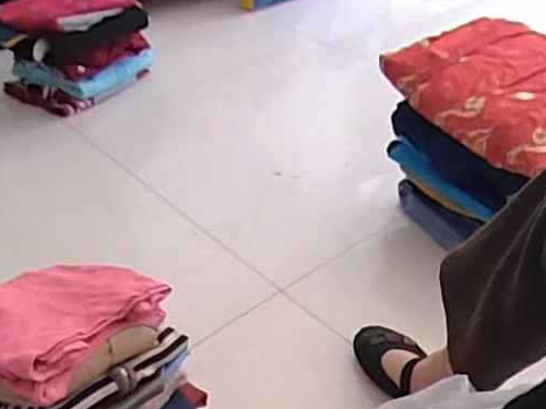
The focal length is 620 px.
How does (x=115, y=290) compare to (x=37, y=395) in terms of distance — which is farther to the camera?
(x=115, y=290)

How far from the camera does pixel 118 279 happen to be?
72.3 cm

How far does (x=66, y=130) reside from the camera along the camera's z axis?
5.205 feet

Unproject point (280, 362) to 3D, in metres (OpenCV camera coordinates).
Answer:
(0.011, 0.236, 0.913)

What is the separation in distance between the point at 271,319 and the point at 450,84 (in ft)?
1.527

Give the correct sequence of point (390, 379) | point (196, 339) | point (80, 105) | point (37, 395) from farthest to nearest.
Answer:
point (80, 105) → point (196, 339) → point (390, 379) → point (37, 395)

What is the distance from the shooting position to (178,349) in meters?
0.740

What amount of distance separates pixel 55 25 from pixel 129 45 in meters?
0.228

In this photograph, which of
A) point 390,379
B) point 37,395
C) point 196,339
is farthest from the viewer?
point 196,339

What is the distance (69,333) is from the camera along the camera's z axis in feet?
2.090

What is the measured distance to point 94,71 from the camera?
1.637 meters

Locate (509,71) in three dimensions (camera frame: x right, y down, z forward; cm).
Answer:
(37.4, -20.9, 97.4)

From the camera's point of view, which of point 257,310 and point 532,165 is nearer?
point 532,165

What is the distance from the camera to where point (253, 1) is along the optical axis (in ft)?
7.639

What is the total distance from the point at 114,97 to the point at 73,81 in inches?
6.72

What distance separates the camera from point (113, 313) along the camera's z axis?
67.3 centimetres

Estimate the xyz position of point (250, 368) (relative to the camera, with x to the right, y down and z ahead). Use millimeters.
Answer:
(-32, 239, 899)

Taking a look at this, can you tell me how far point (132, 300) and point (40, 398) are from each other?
0.140m

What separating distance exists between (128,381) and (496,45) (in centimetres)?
78.0

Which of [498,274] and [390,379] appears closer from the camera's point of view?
[498,274]

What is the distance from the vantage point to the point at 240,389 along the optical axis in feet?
2.846

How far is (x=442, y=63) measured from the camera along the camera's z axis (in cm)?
102.8

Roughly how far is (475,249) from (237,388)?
15.88 inches
